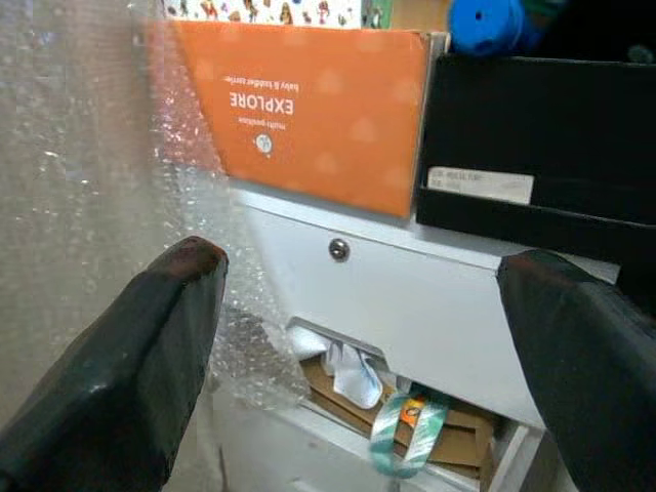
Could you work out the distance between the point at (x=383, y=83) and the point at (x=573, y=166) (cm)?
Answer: Approx. 13.2 centimeters.
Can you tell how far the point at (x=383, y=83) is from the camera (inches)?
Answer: Approx. 11.3 inches.
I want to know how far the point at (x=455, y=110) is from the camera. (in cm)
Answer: Approx. 26.8 centimeters.
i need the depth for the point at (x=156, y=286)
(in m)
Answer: Approx. 0.071 meters.
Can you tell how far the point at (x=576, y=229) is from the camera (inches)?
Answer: Approx. 10.4 inches.
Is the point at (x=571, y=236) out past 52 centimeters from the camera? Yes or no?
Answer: No.
